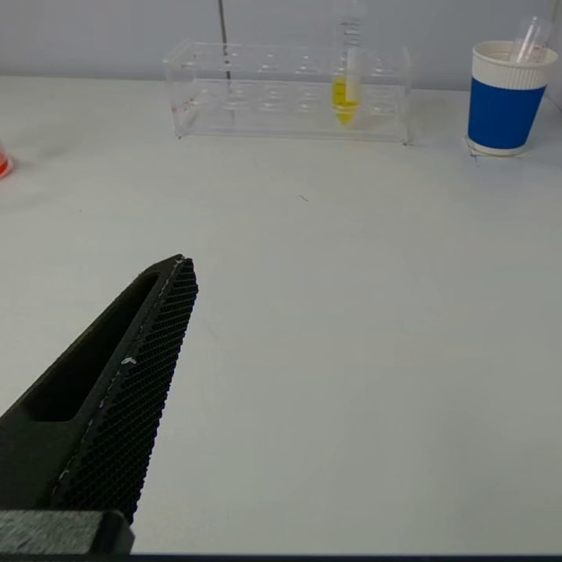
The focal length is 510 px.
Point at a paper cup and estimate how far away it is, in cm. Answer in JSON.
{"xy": [509, 83], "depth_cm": 45.1}
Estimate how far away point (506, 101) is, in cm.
46.2
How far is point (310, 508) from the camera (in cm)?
22.1
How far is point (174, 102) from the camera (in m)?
0.50
